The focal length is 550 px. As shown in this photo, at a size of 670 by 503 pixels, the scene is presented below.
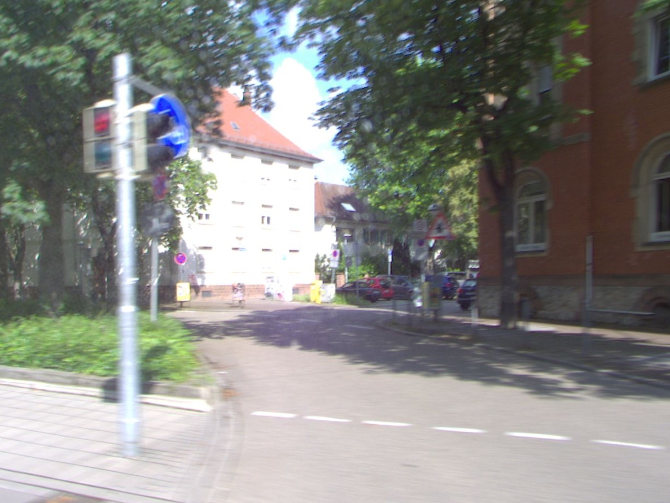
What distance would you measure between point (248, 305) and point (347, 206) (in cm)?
2786

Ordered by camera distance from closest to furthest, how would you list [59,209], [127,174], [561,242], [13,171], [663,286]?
[127,174], [13,171], [59,209], [663,286], [561,242]

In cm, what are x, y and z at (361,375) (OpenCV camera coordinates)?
(40, 190, 879)

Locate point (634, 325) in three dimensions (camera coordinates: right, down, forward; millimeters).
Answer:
(7904, 1928, 15617)

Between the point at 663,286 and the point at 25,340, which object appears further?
the point at 663,286

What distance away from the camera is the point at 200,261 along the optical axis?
3528cm

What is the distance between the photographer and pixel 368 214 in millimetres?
48630

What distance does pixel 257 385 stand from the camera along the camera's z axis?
26.5 ft

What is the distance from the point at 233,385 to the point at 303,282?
34.1m

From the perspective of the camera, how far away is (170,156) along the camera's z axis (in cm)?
503

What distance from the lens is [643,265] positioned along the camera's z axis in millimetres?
15517

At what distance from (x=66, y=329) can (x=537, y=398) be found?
24.7ft

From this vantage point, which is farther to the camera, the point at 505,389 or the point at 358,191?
the point at 358,191

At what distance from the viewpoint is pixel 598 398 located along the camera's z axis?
23.7 feet

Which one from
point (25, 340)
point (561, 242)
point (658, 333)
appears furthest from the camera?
point (561, 242)

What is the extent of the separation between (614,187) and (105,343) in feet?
47.2

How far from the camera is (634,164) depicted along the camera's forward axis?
15969 millimetres

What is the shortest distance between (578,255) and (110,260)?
2444 centimetres

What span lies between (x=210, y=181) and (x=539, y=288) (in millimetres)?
19169

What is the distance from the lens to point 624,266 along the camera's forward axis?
16042mm

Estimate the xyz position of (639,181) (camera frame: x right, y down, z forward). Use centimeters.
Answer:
(798, -175, 1581)

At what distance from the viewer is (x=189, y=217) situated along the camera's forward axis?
99.8 feet

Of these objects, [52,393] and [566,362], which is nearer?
[52,393]
